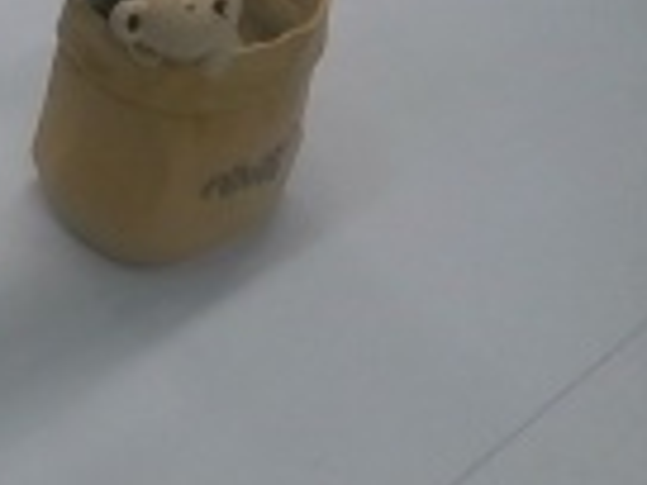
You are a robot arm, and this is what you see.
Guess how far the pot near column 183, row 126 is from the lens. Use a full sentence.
In camera coordinates, the pot near column 183, row 126 has a depth of 283 mm.
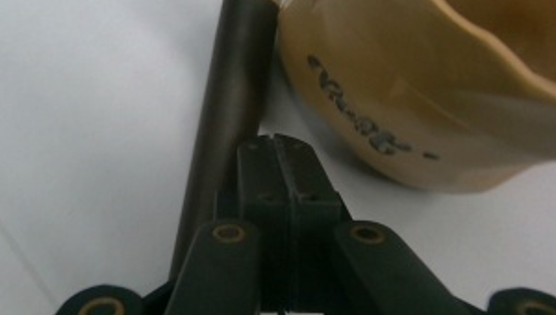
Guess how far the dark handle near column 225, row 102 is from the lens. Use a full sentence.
In camera coordinates, the dark handle near column 225, row 102 has a depth of 110 mm.
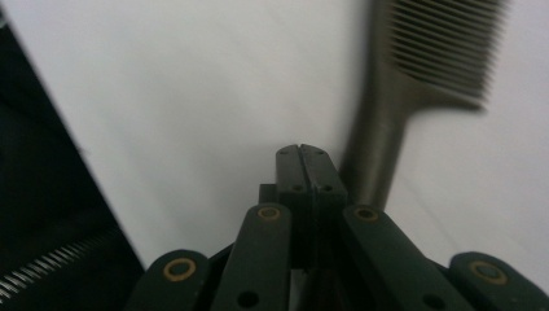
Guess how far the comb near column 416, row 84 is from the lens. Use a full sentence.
In camera coordinates, the comb near column 416, row 84 has a depth of 106 mm.
